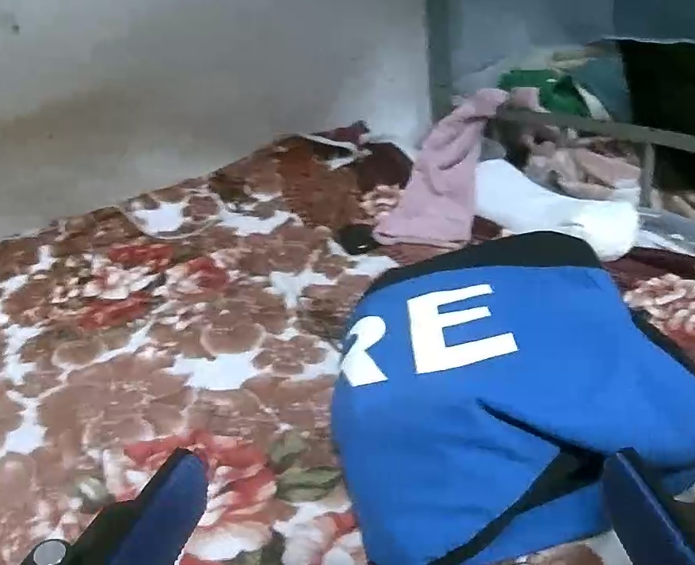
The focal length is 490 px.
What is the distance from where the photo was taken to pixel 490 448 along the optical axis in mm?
254

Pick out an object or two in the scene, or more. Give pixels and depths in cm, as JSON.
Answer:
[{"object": "blue garment", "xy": [497, 407], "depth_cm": 26.1}, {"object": "floral bedspread", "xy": [78, 368], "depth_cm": 57.2}]

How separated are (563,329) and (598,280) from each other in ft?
0.306

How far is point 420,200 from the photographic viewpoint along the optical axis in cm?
90.2

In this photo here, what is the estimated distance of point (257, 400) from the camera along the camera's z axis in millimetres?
481

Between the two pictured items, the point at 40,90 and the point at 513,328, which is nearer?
the point at 513,328

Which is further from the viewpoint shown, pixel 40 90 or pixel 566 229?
pixel 40 90

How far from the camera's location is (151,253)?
2.850ft

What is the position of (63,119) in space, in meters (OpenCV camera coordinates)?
(-0.632, -0.365, 0.899)

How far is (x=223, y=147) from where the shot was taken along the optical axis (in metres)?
1.069

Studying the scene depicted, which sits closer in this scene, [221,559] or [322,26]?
[221,559]

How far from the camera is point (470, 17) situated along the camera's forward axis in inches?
44.19

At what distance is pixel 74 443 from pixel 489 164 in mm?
851

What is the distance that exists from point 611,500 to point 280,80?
1128 millimetres

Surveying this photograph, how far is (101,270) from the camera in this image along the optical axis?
837 mm

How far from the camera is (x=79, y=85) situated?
88.9cm

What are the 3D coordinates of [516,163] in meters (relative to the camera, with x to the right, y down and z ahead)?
(0.350, -0.256, 0.960)

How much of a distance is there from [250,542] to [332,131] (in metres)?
0.933
